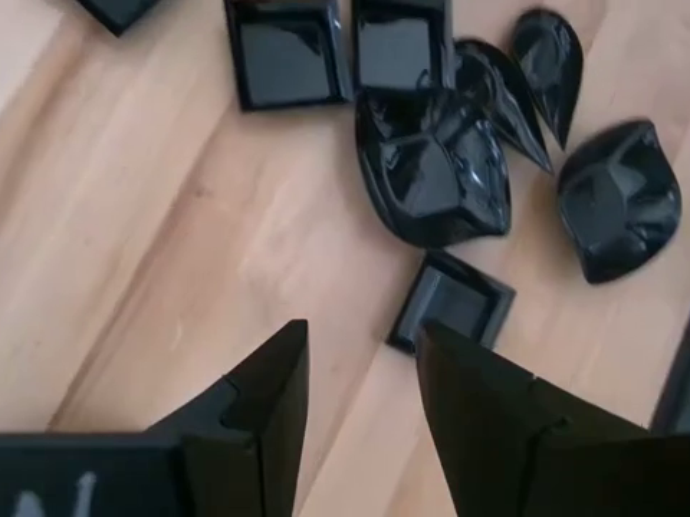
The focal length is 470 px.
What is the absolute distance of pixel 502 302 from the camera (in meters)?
0.28

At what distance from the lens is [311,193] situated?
26.3cm

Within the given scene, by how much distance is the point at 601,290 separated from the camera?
0.31 m

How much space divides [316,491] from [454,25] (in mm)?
289

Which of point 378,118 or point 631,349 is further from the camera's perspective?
point 631,349

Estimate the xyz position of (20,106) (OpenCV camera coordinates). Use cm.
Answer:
(-16.3, -7.6, 22.5)

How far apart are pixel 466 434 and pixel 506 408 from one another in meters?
0.02

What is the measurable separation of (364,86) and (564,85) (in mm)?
129

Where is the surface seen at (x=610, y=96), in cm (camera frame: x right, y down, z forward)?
(17.8, -10.9, 32.0)

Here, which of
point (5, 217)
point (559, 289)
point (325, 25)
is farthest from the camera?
point (559, 289)

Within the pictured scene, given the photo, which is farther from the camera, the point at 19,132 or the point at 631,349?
the point at 631,349

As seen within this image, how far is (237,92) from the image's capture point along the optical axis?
0.25 meters

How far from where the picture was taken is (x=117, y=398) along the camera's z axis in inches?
9.08

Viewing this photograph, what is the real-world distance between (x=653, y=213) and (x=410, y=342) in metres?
0.17

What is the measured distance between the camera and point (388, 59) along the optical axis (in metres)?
0.27

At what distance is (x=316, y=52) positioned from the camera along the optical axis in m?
0.26

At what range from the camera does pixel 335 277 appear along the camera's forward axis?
10.38 inches

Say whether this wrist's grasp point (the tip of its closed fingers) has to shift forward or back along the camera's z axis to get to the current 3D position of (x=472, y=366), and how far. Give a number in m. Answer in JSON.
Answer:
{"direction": "back", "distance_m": 0.031}

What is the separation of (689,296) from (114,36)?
15.64 inches

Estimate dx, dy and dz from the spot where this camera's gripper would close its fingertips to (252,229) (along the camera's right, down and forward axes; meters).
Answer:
(-0.056, -0.036, 0.143)

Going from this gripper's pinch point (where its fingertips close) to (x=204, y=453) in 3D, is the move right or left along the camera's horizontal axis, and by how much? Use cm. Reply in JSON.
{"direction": "left", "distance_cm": 1.8}

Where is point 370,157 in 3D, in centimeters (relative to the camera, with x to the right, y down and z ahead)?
(1.3, -5.3, 24.8)

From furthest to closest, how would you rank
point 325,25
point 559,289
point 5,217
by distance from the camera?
point 559,289
point 325,25
point 5,217

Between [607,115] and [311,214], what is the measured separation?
0.21 meters

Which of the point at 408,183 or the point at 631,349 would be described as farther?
the point at 631,349

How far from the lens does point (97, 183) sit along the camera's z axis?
0.765ft

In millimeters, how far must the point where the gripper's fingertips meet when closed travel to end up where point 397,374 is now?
169
